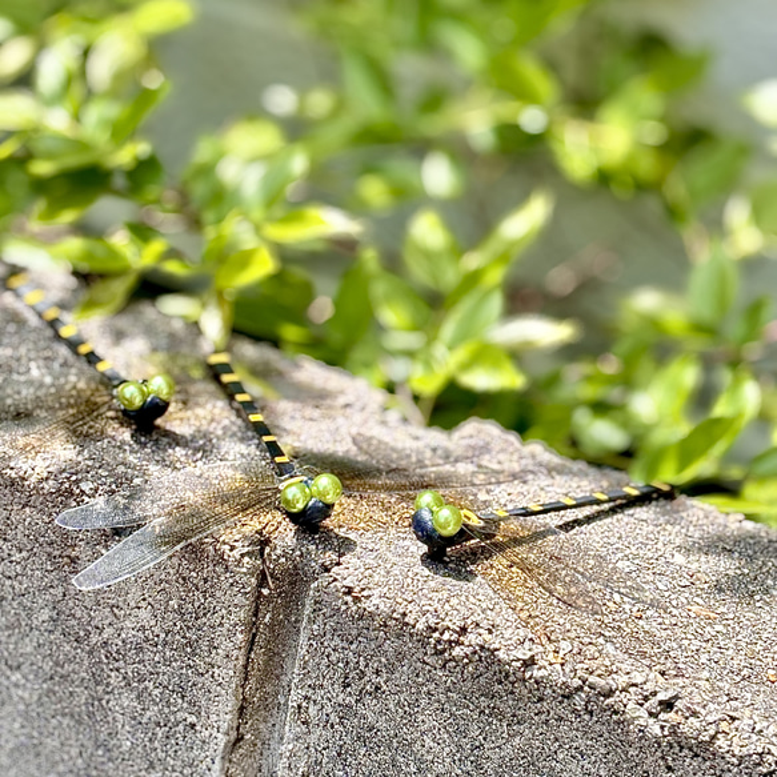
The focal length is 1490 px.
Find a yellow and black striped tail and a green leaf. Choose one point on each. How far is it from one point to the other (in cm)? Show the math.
Yellow and black striped tail: pixel (584, 501), depth ~ 39.4 cm
Green leaf: pixel (689, 452), depth ~ 42.9 cm
Offset across the image ~ 3.7 cm
Depth offset = 42.9 - 39.4 = 3.5 cm
Distance = sqrt(offset across the image**2 + depth offset**2) = sqrt(3.7**2 + 3.5**2) = 5.1 cm
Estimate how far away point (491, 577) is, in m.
0.362
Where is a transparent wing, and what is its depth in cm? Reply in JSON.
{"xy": [168, 497], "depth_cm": 36.9}
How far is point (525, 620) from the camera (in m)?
0.350
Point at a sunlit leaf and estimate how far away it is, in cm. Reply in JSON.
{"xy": [311, 225], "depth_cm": 46.3}
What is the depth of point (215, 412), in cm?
41.5
